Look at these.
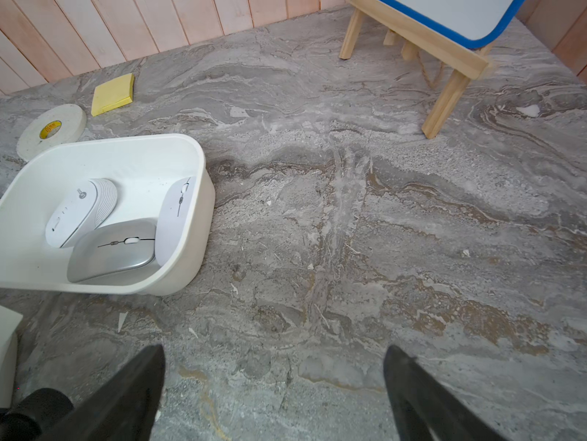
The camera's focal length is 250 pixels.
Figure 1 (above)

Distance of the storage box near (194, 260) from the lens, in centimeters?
23.4cm
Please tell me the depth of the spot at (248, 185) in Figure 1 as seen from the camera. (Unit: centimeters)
30.7cm
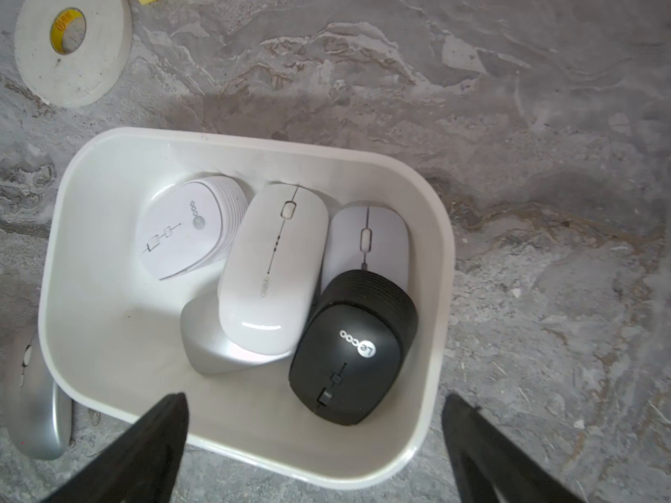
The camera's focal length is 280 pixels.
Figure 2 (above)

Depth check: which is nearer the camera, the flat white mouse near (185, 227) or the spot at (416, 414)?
the spot at (416, 414)
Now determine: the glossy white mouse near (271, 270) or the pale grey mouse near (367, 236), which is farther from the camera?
the pale grey mouse
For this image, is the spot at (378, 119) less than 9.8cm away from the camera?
no
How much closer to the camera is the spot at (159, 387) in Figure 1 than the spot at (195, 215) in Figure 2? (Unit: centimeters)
11.0cm
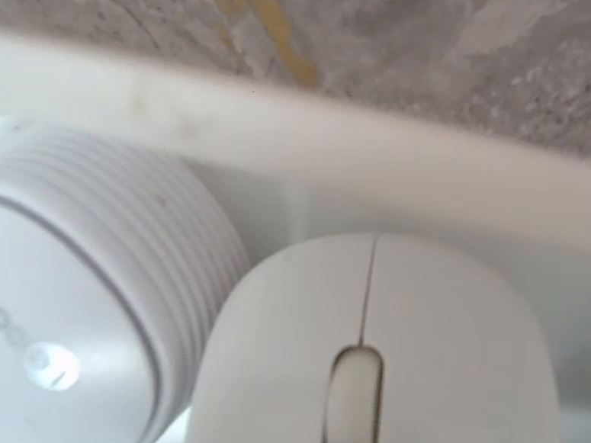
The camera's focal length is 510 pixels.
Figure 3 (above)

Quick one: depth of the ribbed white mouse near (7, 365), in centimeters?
9.5cm
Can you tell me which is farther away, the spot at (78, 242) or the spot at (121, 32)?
the spot at (121, 32)
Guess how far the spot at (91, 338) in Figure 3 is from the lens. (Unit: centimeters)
8.9cm
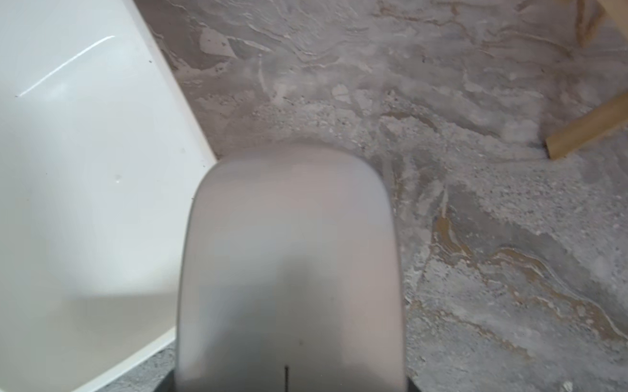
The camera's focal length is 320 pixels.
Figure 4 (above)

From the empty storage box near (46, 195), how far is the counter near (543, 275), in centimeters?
36.7cm
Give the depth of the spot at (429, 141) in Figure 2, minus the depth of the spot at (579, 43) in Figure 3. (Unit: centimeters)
12.5cm
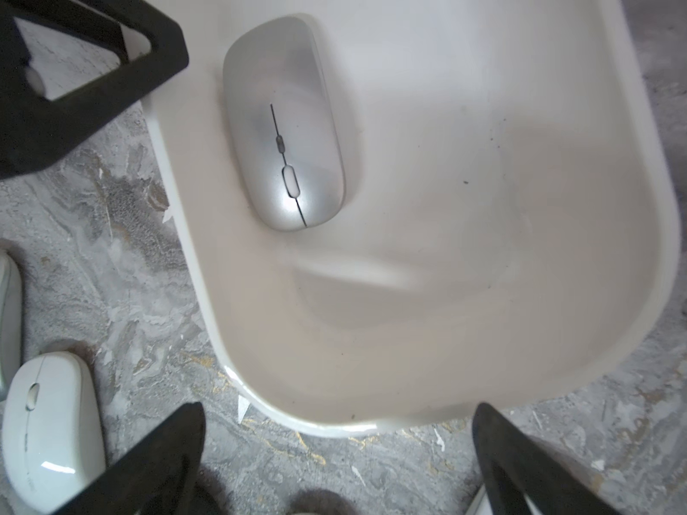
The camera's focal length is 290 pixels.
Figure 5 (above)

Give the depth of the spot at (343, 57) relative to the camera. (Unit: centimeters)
16.8cm
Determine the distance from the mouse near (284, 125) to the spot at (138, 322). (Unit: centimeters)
16.9cm
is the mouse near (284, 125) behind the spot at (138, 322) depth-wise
no
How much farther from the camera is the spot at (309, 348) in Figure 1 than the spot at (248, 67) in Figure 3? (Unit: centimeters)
11.7cm
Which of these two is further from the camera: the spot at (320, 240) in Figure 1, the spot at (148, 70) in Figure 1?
the spot at (148, 70) in Figure 1
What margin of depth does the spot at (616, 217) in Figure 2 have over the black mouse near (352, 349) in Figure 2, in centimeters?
4.3cm
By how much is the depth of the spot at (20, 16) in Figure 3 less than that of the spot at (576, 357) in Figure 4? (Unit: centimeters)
9.4cm
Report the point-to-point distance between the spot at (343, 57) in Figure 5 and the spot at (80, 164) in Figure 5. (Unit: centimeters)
20.3cm
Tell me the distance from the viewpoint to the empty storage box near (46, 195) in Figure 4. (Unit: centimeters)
24.2cm
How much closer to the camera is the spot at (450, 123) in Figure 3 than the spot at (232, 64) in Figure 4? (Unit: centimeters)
15.7cm
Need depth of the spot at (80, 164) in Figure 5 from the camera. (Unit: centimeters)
20.8cm
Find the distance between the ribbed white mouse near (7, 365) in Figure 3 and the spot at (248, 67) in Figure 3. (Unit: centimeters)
6.6cm
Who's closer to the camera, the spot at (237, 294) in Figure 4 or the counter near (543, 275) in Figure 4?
the spot at (237, 294) in Figure 4
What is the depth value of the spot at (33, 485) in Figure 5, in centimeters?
18.8cm
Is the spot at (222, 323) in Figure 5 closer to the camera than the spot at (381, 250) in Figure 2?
yes
